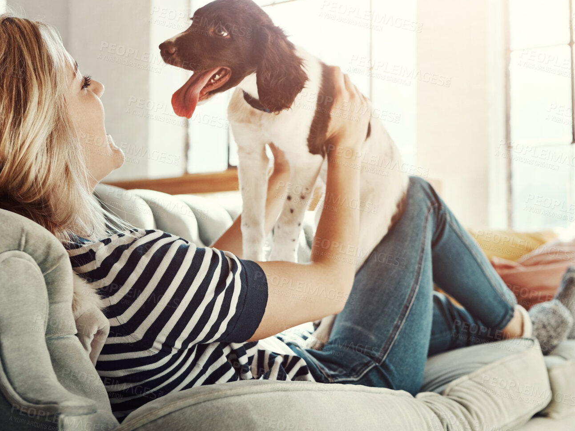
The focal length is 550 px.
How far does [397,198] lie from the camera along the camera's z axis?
99cm

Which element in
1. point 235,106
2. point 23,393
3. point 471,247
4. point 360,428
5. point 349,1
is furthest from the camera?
point 349,1

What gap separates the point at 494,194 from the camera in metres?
2.40

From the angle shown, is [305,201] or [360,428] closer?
[360,428]

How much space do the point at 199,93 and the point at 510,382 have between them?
69 centimetres

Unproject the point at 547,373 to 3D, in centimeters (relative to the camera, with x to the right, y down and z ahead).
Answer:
(50, 30, 103)

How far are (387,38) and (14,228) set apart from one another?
2255 mm

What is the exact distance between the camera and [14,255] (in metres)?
0.52

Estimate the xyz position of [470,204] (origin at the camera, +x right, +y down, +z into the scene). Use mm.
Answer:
(810, -48, 2378)

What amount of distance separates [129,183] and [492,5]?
1.83m

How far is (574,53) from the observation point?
2410 millimetres

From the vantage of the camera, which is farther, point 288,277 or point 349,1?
point 349,1

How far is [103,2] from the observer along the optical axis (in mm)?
1576

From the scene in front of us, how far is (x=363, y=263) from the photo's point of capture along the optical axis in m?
0.97

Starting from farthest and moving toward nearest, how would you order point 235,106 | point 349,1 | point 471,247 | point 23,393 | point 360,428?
point 349,1 > point 471,247 > point 235,106 > point 360,428 > point 23,393

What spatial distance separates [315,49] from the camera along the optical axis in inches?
67.6

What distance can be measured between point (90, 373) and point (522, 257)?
1.66m

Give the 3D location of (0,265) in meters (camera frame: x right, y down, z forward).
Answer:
(-0.26, 0.04, 0.51)

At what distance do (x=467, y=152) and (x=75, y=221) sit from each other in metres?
2.01

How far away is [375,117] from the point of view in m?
0.96

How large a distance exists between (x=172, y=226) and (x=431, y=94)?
1.58m

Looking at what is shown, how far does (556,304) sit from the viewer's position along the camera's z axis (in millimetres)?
1273

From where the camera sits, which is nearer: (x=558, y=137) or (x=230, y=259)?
(x=230, y=259)
